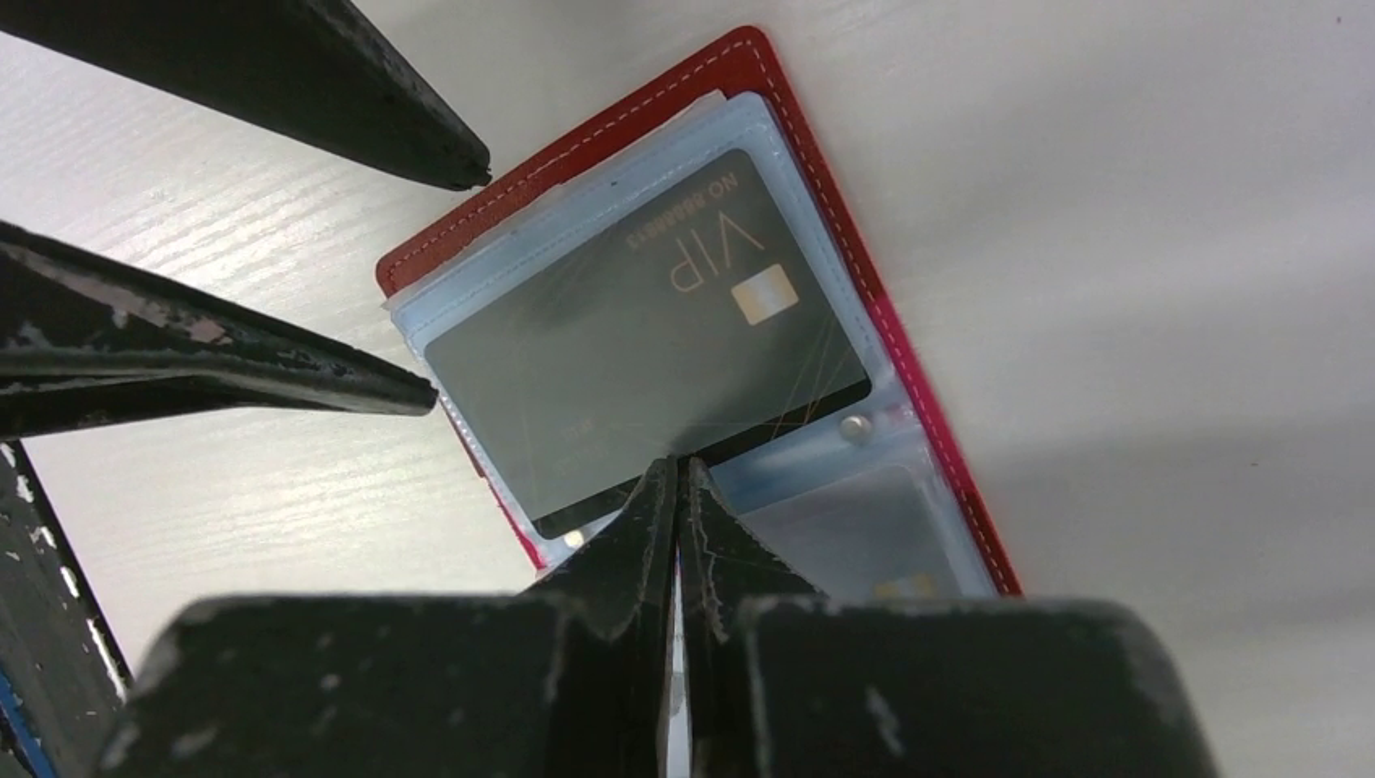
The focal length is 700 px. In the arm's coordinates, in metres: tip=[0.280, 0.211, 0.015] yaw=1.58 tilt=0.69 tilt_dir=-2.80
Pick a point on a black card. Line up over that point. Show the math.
Black card: pixel (665, 347)
Going straight down, the gripper lands at: (689, 454)
Error right in the image ≈ -0.003 m
Error up in the image ≈ 0.026 m
Image right, in the arm's axes = (cos(yaw), sin(yaw)) = (cos(1.58), sin(1.58)) = (-0.009, 1.000)
Image up, in the arm's axes = (-sin(yaw), cos(yaw)) = (-1.000, -0.009)
Move = error right × image right + error up × image up = -0.003 × (-0.009, 1.000) + 0.026 × (-1.000, -0.009) = (-0.026, -0.003) m
Target = tip + move = (0.280, 0.211) + (-0.026, -0.003) = (0.254, 0.208) m
Length of the move = √((-0.026)² + (-0.003)²) = 0.026 m
Lined up already (within 0.02 m)? 0.026 ≥ 0.02, so no
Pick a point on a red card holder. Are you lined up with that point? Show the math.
Red card holder: pixel (732, 68)
Going straight down, the gripper lands at: (689, 454)
Error right in the image ≈ 0.010 m
Error up in the image ≈ 0.080 m
Image right, in the arm's axes = (cos(yaw), sin(yaw)) = (cos(1.58), sin(1.58)) = (-0.009, 1.000)
Image up, in the arm's axes = (-sin(yaw), cos(yaw)) = (-1.000, -0.009)
Move = error right × image right + error up × image up = 0.010 × (-0.009, 1.000) + 0.080 × (-1.000, -0.009) = (-0.080, 0.009) m
Target = tip + move = (0.280, 0.211) + (-0.080, 0.009) = (0.200, 0.220) m
Length of the move = √((-0.080)² + 0.009²) = 0.081 m
Lined up (within 0.02 m)? 0.081 ≥ 0.02, so no
